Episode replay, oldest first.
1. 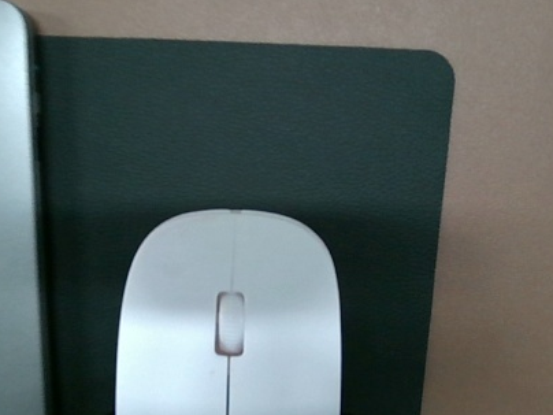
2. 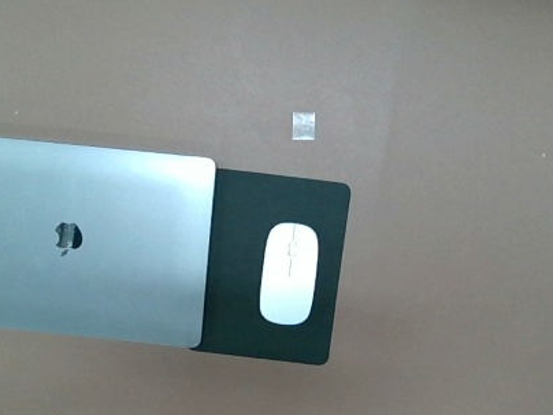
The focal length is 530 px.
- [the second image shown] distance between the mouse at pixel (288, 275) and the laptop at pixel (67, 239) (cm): 24.6
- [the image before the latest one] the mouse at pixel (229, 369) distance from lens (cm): 13.3
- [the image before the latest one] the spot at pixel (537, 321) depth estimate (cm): 20.3
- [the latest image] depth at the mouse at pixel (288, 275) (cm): 59.0
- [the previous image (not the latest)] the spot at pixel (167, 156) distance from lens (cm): 19.6
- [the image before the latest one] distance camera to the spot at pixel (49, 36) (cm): 19.1
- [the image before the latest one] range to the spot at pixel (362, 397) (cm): 20.6
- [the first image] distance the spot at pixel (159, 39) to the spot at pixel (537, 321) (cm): 17.6
